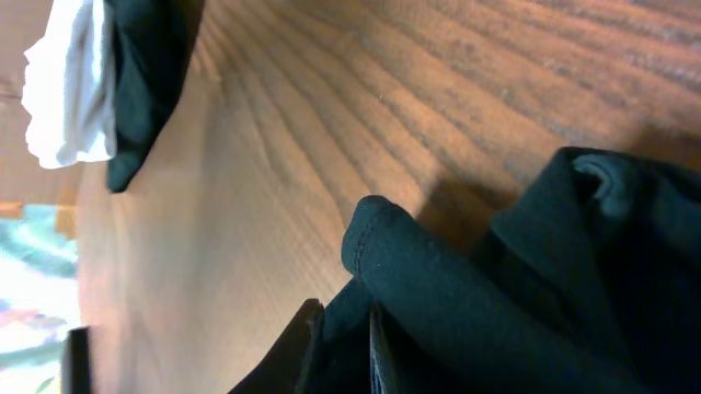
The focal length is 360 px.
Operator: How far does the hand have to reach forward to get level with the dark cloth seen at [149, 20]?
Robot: 21.4 cm ahead.
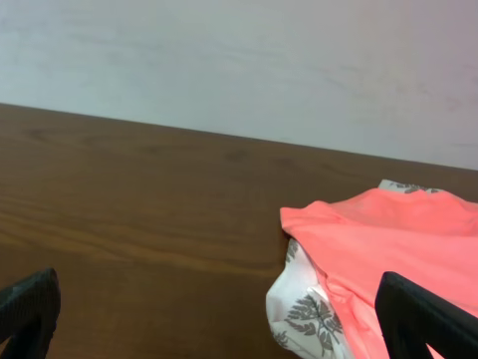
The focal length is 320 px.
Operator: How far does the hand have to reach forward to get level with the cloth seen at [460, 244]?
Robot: 20.5 cm ahead.
